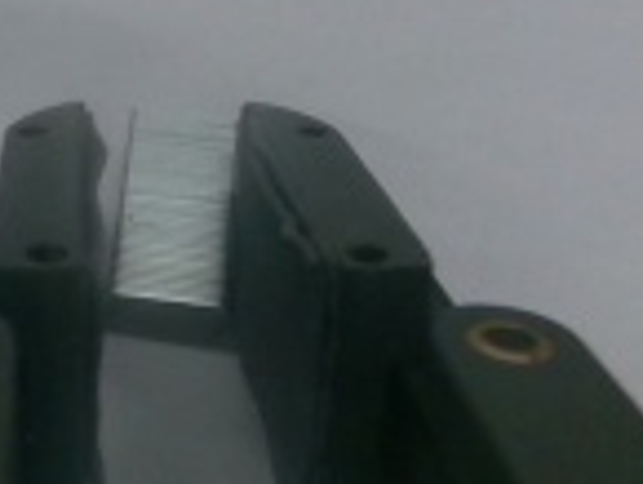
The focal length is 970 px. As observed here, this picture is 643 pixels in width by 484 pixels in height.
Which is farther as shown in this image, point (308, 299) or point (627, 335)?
point (627, 335)

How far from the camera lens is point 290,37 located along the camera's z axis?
0.130 metres

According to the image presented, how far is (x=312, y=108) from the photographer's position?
0.126 metres

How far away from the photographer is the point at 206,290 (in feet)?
0.297

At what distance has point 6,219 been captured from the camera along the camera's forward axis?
7.5 cm

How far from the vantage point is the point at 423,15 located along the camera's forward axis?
13.6 cm

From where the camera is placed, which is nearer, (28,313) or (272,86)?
(28,313)

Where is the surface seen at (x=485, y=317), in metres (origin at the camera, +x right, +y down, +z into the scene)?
(0.011, 0.005, 0.075)

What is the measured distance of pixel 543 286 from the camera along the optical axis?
121 millimetres

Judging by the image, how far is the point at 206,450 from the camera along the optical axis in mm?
105

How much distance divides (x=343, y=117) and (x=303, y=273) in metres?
0.053

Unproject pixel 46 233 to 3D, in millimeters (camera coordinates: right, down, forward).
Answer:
(-21, 0, 73)

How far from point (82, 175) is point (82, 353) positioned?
1.8cm

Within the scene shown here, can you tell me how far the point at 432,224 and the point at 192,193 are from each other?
0.038 metres

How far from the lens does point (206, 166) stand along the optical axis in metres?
0.095

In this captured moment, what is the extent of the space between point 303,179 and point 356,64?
5.0cm

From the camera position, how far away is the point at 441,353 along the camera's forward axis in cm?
7.2

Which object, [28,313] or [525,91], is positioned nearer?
[28,313]

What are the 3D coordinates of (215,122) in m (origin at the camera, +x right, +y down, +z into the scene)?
(-0.013, -0.015, 0.121)

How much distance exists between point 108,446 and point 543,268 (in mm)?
55

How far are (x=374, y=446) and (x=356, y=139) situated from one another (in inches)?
2.13
